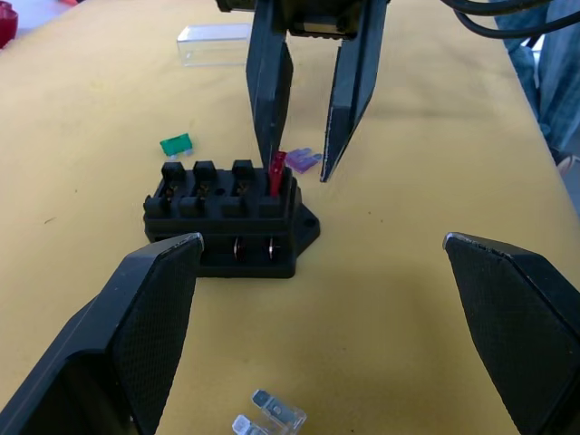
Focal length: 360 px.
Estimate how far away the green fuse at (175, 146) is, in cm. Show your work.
Actual size ≈ 1.8 cm
Endpoints: (163, 151), (191, 142)
Apparent size = sqrt((191 - 163)^2 + (151 - 142)^2) = 29 px
Distance from the camera = focal length * actual size / apparent size = 360 * 1.8 / 29 = 22.3 cm
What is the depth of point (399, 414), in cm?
10.5
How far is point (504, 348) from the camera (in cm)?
7.5
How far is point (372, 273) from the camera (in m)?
0.14
